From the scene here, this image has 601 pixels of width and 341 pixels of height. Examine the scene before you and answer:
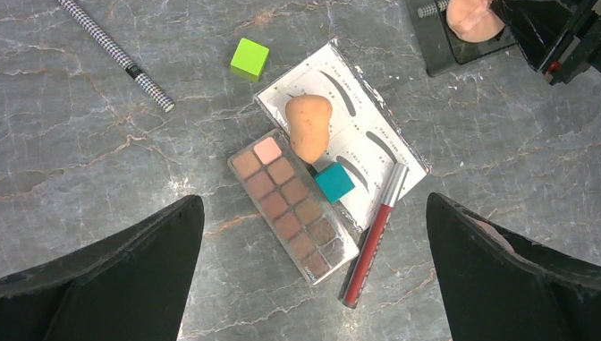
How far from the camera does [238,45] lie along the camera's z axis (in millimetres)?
333

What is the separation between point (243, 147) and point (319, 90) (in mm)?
84

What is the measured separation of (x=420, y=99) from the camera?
36.0 centimetres

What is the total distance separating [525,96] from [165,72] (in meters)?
0.35

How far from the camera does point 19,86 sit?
0.30 metres

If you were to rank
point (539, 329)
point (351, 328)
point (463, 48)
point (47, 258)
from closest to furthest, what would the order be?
point (539, 329) → point (47, 258) → point (351, 328) → point (463, 48)

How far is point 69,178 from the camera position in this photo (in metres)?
0.31

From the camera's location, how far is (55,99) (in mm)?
309

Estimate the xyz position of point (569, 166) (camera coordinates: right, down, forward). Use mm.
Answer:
(278, -4, 385)

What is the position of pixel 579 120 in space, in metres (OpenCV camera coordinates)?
(0.294, -0.053, 0.389)

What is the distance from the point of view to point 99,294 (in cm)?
8.1

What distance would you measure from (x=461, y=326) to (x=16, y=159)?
33.0cm

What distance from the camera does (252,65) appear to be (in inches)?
12.23

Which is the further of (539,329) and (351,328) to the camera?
(351,328)

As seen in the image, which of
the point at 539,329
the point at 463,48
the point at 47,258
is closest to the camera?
the point at 539,329

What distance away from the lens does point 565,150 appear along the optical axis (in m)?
0.39

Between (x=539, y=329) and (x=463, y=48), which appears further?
(x=463, y=48)

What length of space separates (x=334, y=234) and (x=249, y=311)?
0.310 ft

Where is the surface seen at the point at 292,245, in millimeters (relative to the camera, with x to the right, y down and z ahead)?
(-7, 63, 327)

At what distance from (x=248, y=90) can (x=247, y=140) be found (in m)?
0.04

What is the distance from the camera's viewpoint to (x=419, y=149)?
14.08 inches

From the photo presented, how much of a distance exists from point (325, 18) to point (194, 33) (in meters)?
0.12

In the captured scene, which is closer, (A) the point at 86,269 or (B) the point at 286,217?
(A) the point at 86,269
